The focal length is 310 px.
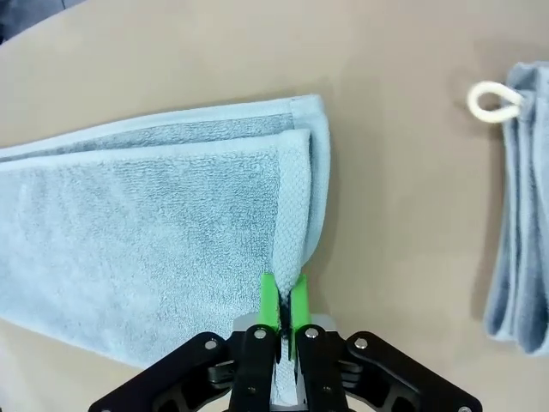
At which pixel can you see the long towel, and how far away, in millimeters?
(146, 250), 168 millimeters

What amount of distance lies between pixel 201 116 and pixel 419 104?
11.4 cm

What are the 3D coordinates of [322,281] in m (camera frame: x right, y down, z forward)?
(0.027, 0.040, 0.177)

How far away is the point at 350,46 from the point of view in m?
0.142

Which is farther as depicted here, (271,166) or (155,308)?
(155,308)

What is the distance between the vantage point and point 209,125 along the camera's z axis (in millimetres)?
150

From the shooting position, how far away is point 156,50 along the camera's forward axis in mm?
156

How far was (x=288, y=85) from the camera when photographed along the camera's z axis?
0.152 metres

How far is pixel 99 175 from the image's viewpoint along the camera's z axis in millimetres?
164

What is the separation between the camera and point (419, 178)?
0.504 feet

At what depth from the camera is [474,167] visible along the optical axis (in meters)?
0.147

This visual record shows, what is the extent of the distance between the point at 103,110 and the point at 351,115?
15.0cm

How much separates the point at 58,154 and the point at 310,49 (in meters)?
0.176

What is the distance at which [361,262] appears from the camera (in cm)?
17.0

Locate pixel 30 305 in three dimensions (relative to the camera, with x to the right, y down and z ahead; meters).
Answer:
(-0.217, 0.083, 0.204)

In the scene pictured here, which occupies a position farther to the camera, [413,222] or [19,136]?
[19,136]

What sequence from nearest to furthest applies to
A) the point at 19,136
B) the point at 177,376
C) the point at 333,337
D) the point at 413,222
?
the point at 177,376
the point at 333,337
the point at 413,222
the point at 19,136

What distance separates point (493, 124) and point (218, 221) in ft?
0.528
